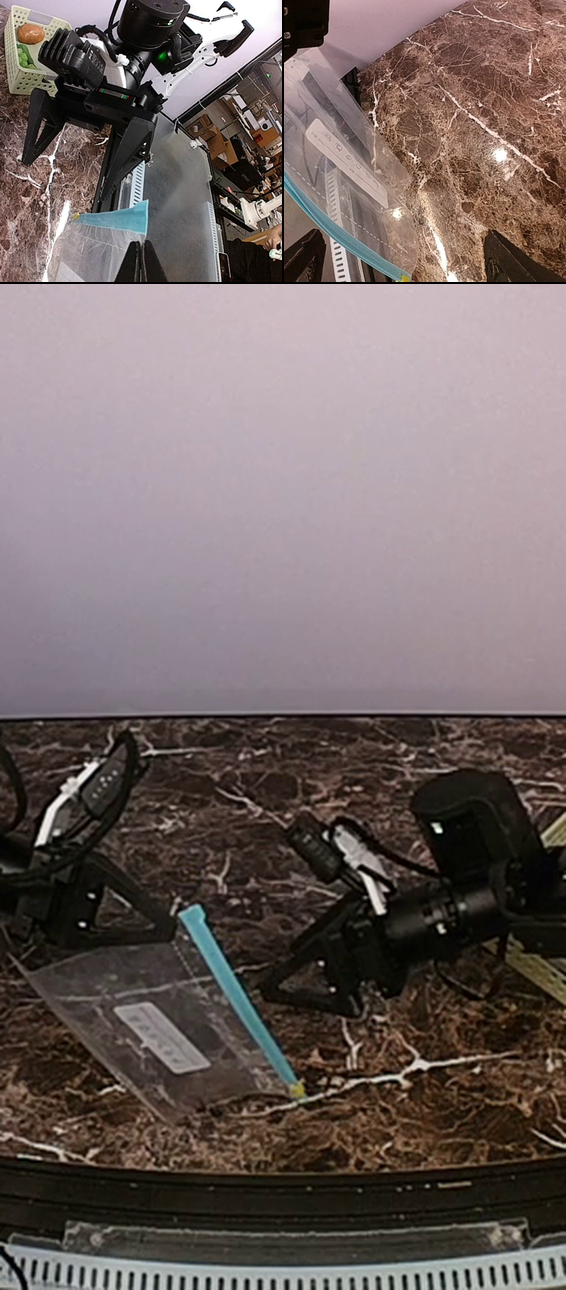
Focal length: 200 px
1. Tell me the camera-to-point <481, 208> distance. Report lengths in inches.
I'd estimate 9.3 inches.
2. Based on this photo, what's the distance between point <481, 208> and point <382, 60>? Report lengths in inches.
~18.8 inches
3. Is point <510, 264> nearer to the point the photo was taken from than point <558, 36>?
Yes.
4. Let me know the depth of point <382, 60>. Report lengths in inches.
Around 21.2 inches.
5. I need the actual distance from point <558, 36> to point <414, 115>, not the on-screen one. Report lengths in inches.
approx 12.9 inches
